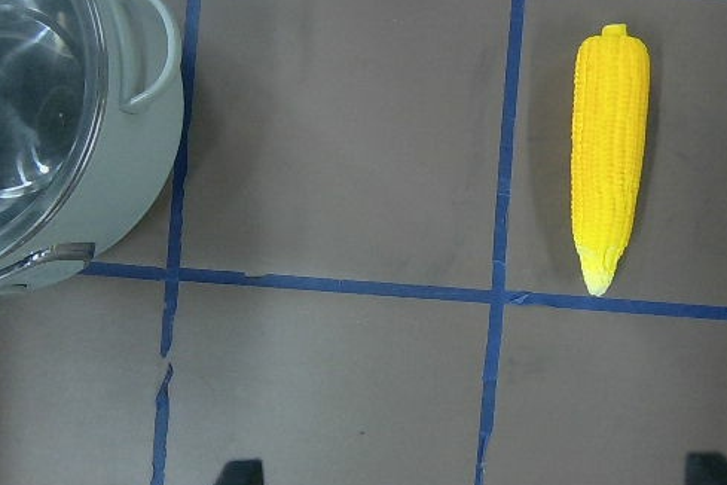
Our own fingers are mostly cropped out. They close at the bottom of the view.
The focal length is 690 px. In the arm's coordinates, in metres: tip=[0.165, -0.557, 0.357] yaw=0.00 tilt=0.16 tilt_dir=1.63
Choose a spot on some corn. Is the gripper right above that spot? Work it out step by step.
Corn: at (613, 64)
Going straight down, the gripper lands at: (445, 327)
Error right in the image ~ 0.118 m
Error up in the image ~ 0.182 m
Image right, in the arm's axes = (cos(yaw), sin(yaw)) = (cos(0.00), sin(0.00)) = (1.000, 0.000)
Image up, in the arm's axes = (-sin(yaw), cos(yaw)) = (0.000, 1.000)
Move = error right * image right + error up * image up = 0.118 * (1.000, 0.000) + 0.182 * (0.000, 1.000) = (0.118, 0.182) m
Target = tip + move = (0.165, -0.557) + (0.118, 0.182) = (0.283, -0.375) m
Length of the move = sqrt(0.118**2 + 0.182**2) = 0.217 m
Lined up (within 0.02 m)? 0.217 >= 0.02, so no
